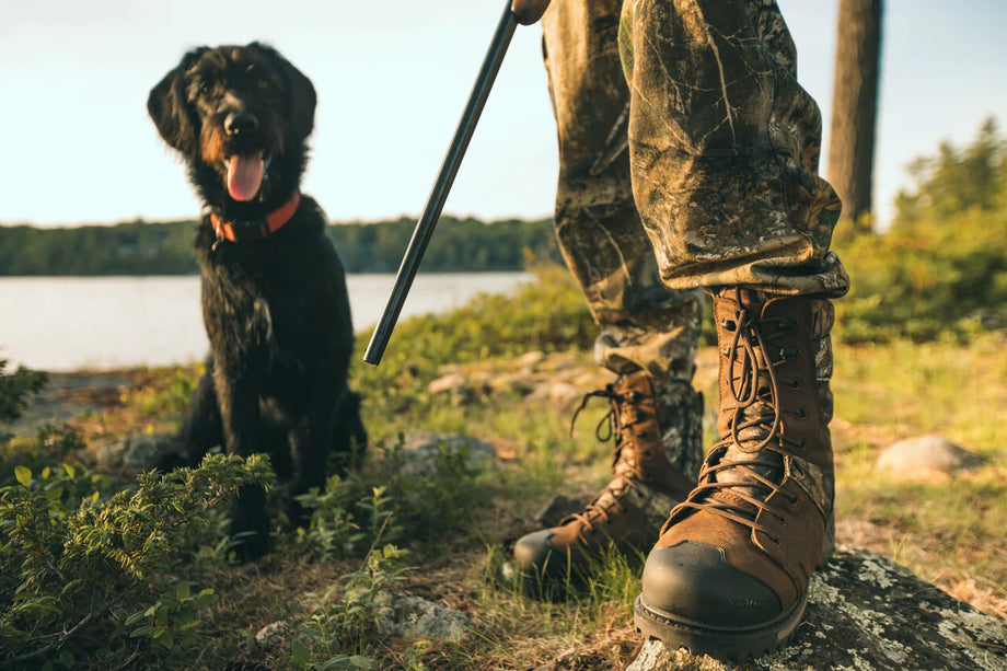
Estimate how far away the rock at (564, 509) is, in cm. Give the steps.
Edge pixels: (541, 527), (585, 498)
True size ≈ 17.7 cm
Size in the image = √((585 - 541)² + (527 - 498)²) = 53 px
Focal length ≈ 620 px
Depth = focal length × true size / size in the image = 620 × 17.7 / 53 = 207.1 cm
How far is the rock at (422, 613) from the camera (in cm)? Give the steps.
Edge pixels: (375, 612), (470, 623)
True size ≈ 22.7 cm
Size in the image = √((470 - 375)² + (623 - 612)²) = 96 px
Depth = focal length × true size / size in the image = 620 × 22.7 / 96 = 146.6 cm
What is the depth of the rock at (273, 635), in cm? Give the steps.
Edge pixels: (254, 638), (288, 625)
True size ≈ 8.2 cm
Size in the image = √((288 - 254)² + (638 - 625)²) = 36 px
Depth = focal length × true size / size in the image = 620 × 8.2 / 36 = 141.2 cm
